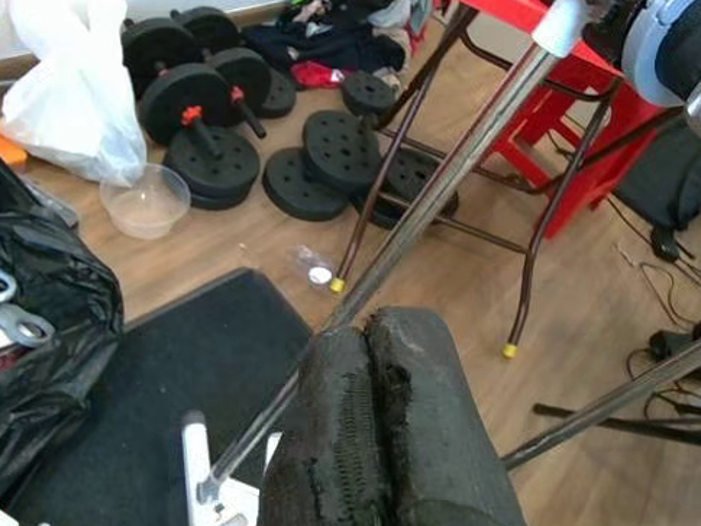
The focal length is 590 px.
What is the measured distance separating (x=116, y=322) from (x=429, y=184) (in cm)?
51.2

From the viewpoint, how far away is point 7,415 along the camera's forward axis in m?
0.651

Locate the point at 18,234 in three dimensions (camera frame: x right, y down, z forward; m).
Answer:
(-0.418, -0.036, 0.723)

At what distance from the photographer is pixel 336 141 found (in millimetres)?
1332

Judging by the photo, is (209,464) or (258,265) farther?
(258,265)

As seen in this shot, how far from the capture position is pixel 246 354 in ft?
3.199

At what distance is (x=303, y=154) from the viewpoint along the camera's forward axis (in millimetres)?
1290

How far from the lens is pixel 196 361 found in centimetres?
93.4

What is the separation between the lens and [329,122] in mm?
1377

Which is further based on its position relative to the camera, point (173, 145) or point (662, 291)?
point (662, 291)

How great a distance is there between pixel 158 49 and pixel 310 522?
50.01 inches

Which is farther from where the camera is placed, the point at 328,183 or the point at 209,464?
the point at 328,183

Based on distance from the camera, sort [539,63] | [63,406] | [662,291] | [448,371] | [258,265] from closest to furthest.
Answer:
[448,371] < [539,63] < [63,406] < [258,265] < [662,291]

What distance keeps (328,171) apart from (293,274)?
26.1cm

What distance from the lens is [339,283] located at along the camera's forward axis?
1.129 meters

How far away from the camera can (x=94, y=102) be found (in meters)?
1.026

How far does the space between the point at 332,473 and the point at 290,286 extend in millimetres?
1044

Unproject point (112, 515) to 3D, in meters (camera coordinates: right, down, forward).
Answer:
(-0.308, 0.327, 0.758)

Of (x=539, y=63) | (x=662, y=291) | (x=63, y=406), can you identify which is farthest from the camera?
(x=662, y=291)

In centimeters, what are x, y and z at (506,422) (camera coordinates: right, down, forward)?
(29.7, 30.3, 112.4)

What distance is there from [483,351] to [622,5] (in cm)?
101.0

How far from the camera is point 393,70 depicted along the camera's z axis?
1.648m
